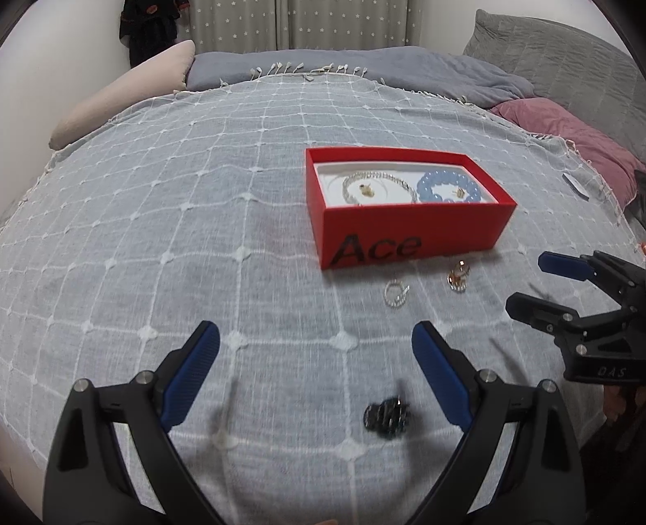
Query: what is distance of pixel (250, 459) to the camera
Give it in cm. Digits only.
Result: 10.4
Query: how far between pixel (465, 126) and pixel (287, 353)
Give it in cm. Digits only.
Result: 59.2
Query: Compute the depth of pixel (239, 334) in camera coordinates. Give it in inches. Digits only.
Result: 6.2
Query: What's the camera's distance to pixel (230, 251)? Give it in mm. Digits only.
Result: 196
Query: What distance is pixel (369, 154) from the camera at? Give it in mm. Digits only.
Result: 218
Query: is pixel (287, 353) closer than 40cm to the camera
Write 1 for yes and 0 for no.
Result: 1
